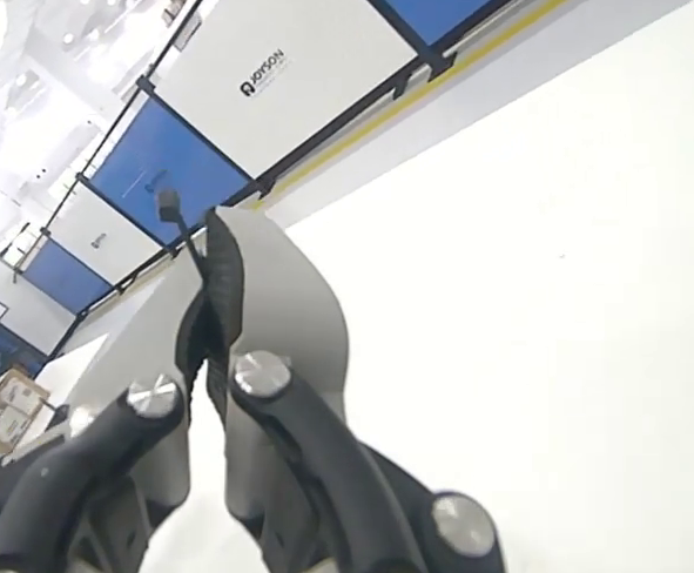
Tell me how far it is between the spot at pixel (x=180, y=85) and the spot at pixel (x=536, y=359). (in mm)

Best guess: 2496 mm.

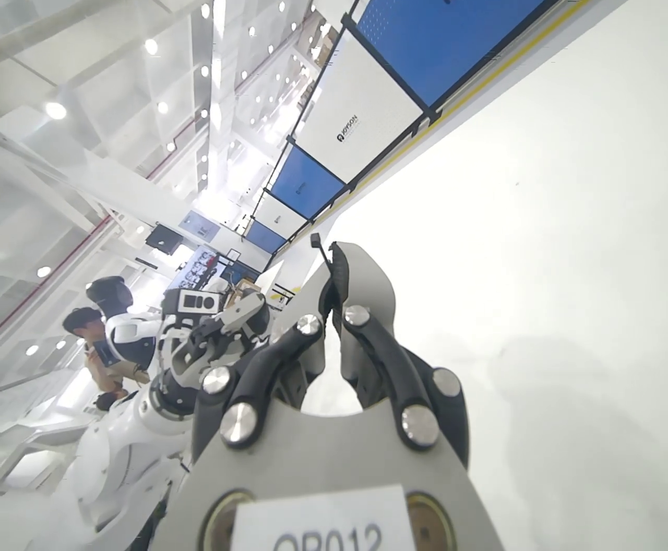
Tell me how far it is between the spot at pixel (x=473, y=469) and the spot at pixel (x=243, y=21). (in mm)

Best guess: 6100 mm.

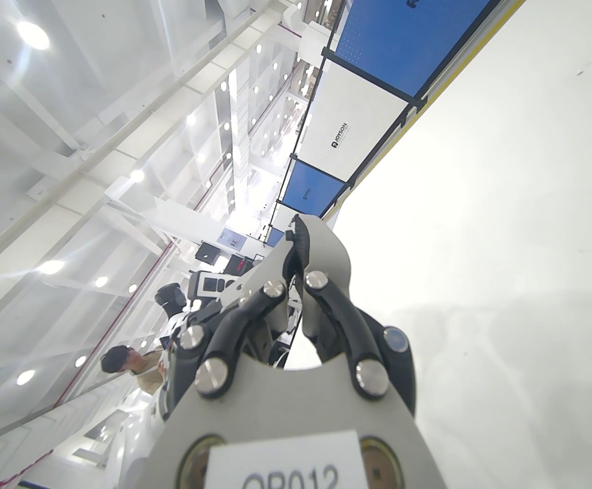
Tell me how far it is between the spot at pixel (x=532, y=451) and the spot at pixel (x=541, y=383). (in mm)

Best guess: 33 mm.

